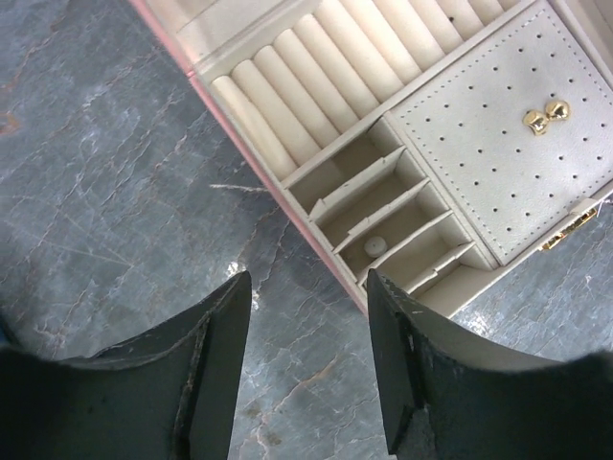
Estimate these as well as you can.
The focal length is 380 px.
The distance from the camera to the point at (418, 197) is 20.9 cm.
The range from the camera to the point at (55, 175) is 24.7 cm.
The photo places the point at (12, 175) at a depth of 24.5 cm.
